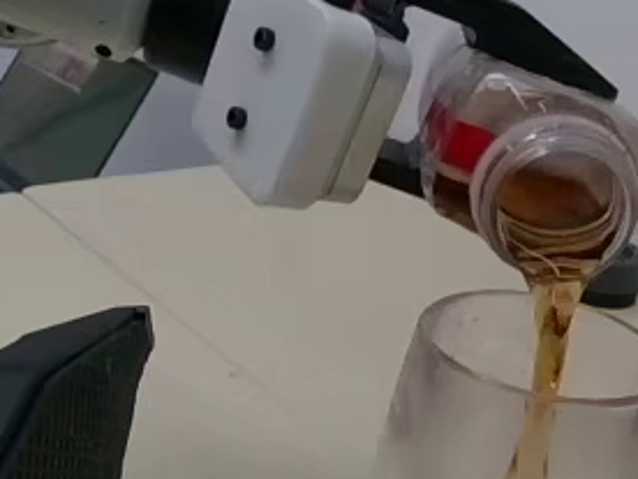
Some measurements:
[request] Let me know the depth of the bottle at pixel (528, 158).
[reply] About 19.6 cm
[request] Is the spot at (389, 8) more in the foreground than the spot at (114, 468)?
[reply] No
[request] Please report the distance between the lens and the spot at (273, 137).
[reply] About 19.7 cm
[request] From where this photo was taken, how far away is the spot at (576, 77)?
[reply] About 24.8 cm
[request] does the camera sit more than 16 cm from the spot at (75, 415)
[reply] No
[request] What distance is the spot at (149, 332) from the camera at?
[reply] About 10.2 cm
